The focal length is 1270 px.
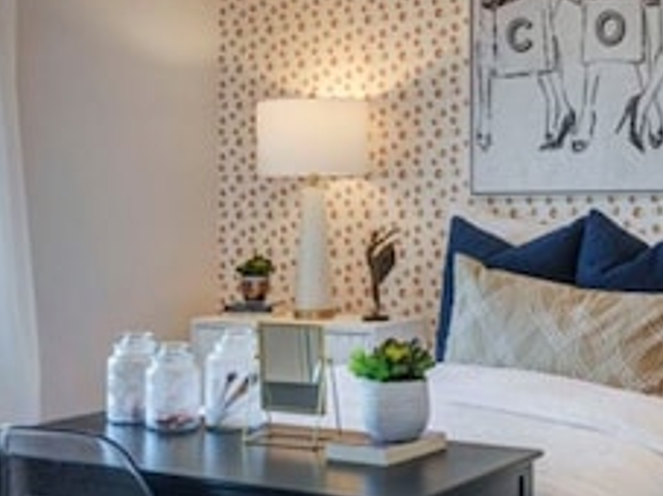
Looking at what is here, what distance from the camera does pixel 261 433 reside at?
8.15ft

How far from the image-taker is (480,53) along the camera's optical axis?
183 inches

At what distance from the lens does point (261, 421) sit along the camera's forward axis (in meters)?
2.56

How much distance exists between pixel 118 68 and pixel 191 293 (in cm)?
93

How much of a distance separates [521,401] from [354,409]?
1.34 feet

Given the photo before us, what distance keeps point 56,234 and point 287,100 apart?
967 millimetres

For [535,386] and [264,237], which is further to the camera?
[264,237]

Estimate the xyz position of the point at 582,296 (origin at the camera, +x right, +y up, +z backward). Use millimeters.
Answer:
(737, -142, -3695)

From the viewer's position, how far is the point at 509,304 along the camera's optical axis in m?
3.77

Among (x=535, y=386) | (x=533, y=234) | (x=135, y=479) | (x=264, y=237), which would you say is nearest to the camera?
(x=135, y=479)

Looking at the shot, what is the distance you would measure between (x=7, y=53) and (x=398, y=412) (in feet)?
7.62

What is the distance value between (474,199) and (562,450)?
6.93 ft

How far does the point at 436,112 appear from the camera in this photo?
478 cm

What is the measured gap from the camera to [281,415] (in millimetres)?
2600

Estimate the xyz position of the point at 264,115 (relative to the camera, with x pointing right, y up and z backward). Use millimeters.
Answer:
(-245, 486, -4755)

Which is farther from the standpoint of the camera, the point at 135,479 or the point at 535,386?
the point at 535,386

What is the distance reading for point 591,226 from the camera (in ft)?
13.3

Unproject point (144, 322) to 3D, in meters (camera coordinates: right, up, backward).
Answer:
(-0.71, -0.29, -4.87)

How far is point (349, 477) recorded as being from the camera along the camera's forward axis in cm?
213

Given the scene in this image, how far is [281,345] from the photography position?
2410 mm

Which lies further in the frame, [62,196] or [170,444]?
[62,196]

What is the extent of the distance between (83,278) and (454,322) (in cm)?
143

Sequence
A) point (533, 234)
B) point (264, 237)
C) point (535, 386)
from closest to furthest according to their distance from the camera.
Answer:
1. point (535, 386)
2. point (533, 234)
3. point (264, 237)
